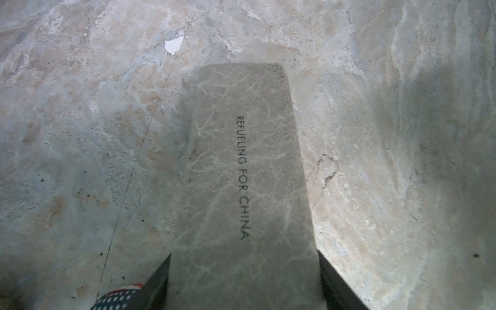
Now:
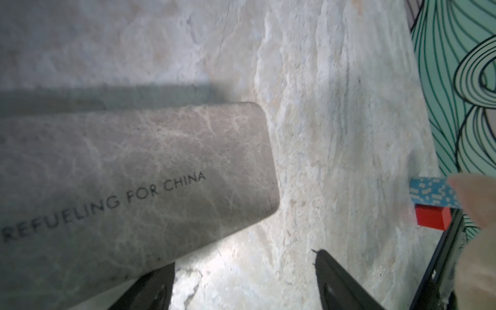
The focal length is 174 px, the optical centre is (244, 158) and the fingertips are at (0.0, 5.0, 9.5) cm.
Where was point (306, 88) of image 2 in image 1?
[442, 57]
